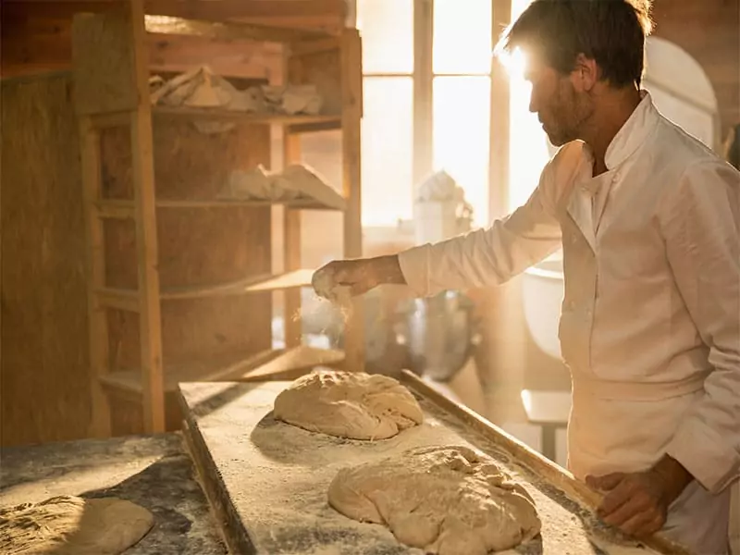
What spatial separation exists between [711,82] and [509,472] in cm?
295

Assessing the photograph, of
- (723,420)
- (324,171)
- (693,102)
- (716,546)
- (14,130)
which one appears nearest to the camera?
(723,420)

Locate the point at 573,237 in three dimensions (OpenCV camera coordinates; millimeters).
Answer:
(400, -79, 1586)

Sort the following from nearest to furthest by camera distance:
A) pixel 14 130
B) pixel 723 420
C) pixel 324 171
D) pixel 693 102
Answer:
pixel 723 420 < pixel 14 130 < pixel 693 102 < pixel 324 171

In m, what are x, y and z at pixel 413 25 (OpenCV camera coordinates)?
(0.23, -1.34, 4.28)

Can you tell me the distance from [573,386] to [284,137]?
2086 millimetres

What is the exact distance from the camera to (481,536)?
1198 millimetres

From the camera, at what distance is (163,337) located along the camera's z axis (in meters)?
3.12

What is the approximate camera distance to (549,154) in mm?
4137

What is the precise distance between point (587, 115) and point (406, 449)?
753mm

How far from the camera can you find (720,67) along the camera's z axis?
3.81 m

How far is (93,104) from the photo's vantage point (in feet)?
8.96

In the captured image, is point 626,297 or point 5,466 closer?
point 626,297

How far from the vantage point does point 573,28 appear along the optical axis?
4.65 ft

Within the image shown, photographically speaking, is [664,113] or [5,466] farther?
[664,113]

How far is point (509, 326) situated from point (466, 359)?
286mm

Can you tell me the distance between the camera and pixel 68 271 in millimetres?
3035

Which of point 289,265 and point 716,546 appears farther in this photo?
point 289,265

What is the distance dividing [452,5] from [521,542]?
11.7ft

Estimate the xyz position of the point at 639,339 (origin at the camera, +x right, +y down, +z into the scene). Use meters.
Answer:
(0.49, 0.11, 1.46)

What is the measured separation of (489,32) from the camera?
423 centimetres

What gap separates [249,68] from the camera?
13.9ft

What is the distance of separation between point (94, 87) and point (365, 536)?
2014mm
